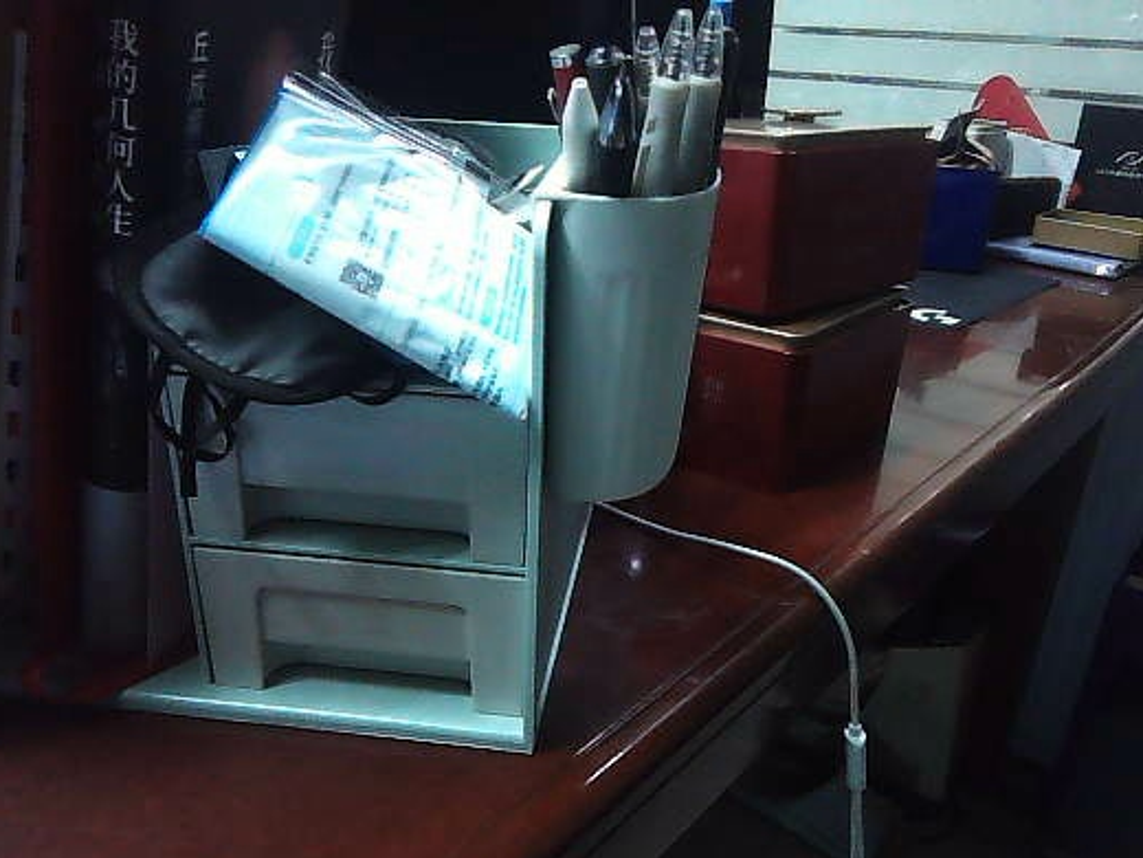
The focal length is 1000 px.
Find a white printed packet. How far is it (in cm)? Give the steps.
Pixel: (352, 210)
Edges: (250, 149), (533, 315)
Size in the image = sqrt((533 - 250)**2 + (315 - 149)**2) = 328 px
True size ~ 9.1 cm
Depth = focal length * true size / size in the image = 1000 * 9.1 / 328 = 27.7 cm
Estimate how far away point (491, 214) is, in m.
0.325
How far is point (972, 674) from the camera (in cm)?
131.9
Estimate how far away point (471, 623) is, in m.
0.345
